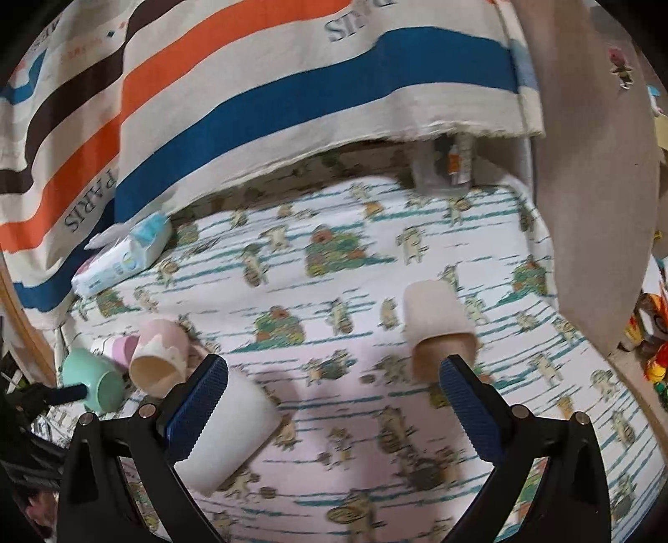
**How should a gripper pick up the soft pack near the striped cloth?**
Grip it gently across its sides so that the soft packaging isn't crushed.

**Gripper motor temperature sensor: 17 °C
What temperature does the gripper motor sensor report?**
17 °C

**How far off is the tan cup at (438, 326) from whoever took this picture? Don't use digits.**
Twenty-two centimetres.

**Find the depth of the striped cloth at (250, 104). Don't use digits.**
Twenty-four centimetres.

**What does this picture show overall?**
A dark two-fingered gripper is over a patterned fabric surface with several cups, a soft pack and a striped cloth on it.

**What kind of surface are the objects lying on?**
A patterned fabric sheet

